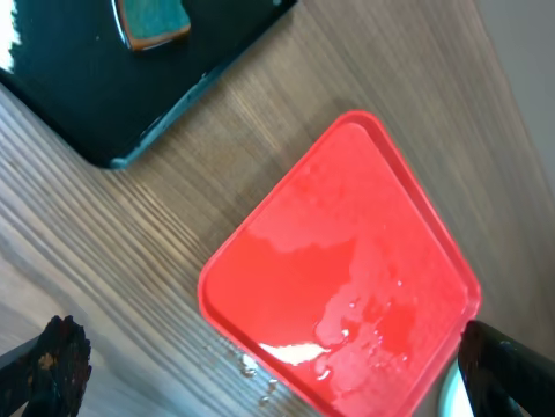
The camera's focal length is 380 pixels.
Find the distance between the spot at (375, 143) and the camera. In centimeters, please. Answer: The depth is 46.2 centimeters.
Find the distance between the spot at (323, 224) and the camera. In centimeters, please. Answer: The depth is 44.2 centimeters.
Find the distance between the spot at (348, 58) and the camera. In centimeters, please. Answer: The depth is 43.3 centimeters.
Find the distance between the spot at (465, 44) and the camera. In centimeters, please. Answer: The depth is 51.7 centimeters.
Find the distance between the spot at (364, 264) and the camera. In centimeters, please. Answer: The depth is 48.0 centimeters.
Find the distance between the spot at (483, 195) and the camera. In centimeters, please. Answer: The depth is 57.4 centimeters.
